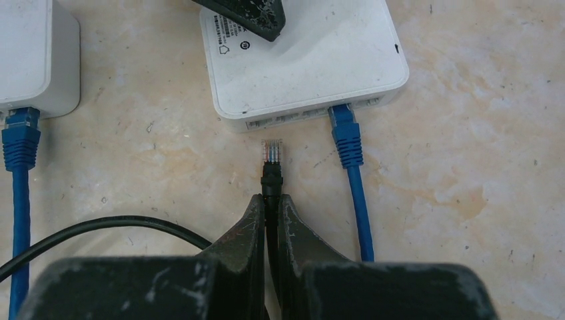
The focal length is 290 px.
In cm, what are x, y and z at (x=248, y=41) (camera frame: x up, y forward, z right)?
(6.5, 15.4, -1.8)

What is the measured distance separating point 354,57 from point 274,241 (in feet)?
0.337

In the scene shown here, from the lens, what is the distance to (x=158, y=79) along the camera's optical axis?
0.173 meters

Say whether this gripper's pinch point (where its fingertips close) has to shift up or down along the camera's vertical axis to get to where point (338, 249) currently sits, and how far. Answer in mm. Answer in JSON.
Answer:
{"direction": "down", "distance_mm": 25}

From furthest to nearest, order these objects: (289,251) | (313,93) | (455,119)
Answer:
(455,119)
(313,93)
(289,251)

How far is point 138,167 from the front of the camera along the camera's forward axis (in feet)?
0.524

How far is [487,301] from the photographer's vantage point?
32 mm

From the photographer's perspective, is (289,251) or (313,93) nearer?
(289,251)

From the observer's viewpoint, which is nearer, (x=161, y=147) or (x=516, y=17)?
(x=161, y=147)

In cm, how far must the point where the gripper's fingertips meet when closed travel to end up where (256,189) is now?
1.4

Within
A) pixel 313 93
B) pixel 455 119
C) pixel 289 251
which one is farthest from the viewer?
pixel 455 119

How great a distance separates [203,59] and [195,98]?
0.026 m

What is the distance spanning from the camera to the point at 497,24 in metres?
0.183

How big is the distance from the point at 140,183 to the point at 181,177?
0.075 ft

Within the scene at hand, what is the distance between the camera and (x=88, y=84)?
17.2 centimetres

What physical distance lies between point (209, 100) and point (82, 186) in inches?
3.33

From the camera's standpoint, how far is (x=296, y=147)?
0.163 meters

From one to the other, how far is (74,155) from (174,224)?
0.072 metres

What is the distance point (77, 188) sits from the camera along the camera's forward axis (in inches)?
6.17

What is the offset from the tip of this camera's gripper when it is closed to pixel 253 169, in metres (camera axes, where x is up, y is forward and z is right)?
(0.016, 0.011, -0.012)

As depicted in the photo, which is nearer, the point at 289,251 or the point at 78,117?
the point at 289,251

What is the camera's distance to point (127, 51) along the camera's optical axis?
0.177 meters

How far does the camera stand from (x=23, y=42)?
15.2 cm

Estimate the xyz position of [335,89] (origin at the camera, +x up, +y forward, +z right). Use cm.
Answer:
(3.7, 14.7, 2.7)

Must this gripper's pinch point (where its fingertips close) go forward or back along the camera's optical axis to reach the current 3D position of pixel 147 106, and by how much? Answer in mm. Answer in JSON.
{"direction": "forward", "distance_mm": 19}

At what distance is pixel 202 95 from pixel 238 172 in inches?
2.05

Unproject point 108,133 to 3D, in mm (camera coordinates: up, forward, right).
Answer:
(17, 164, -100)
